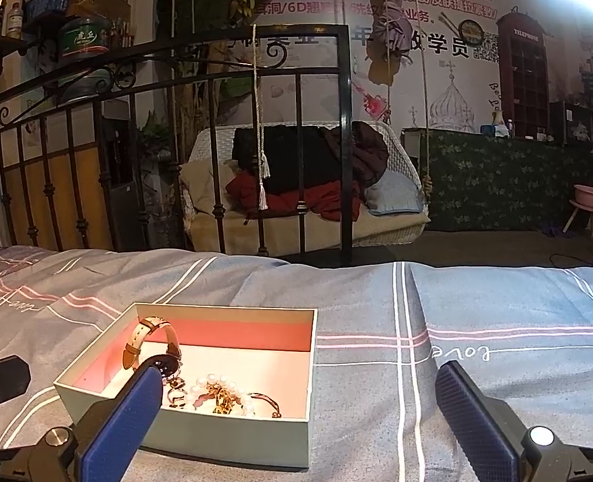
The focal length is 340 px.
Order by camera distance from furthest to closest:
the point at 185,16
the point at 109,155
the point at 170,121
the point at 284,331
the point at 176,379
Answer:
the point at 170,121
the point at 185,16
the point at 109,155
the point at 284,331
the point at 176,379

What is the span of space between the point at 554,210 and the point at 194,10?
2.990 m

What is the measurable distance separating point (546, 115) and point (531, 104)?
0.201 meters

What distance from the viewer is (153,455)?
7.71 inches

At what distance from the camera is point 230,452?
193 mm

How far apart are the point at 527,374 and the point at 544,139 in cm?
314.1

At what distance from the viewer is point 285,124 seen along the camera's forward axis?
6.111 feet

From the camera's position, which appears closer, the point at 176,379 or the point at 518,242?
the point at 176,379

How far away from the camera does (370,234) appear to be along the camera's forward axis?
1.421 metres

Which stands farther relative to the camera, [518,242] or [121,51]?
[518,242]

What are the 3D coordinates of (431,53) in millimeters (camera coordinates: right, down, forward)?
(1090, -1557, 2344)

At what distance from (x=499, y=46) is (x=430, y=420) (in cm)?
328.3

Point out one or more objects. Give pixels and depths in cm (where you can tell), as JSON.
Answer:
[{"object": "box", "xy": [244, 435], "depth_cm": 18.7}, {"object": "watch", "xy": [149, 341]}]

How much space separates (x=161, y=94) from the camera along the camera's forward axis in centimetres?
217.8

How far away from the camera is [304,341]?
32.9 cm

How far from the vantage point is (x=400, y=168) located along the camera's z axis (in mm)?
1718

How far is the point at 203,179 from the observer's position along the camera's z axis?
5.206ft

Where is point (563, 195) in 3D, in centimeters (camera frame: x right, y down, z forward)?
(223.4, -42.5, 221.2)
